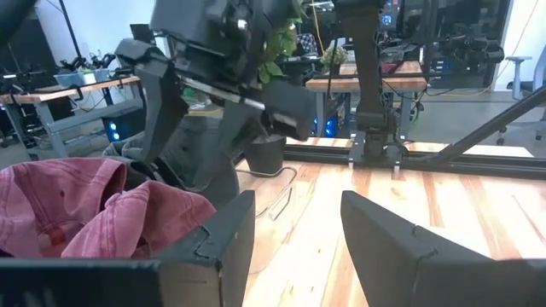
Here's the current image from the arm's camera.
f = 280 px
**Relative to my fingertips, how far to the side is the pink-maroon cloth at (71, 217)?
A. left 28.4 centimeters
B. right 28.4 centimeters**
A

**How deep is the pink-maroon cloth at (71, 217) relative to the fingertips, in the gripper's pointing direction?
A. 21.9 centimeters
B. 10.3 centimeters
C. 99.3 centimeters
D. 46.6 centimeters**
A

